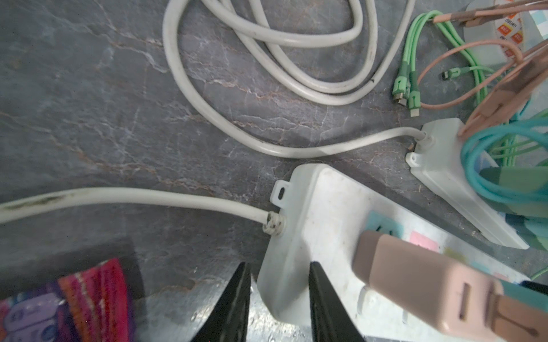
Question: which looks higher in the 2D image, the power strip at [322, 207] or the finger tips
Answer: the power strip at [322, 207]

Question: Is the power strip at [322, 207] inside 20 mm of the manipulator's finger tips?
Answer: no

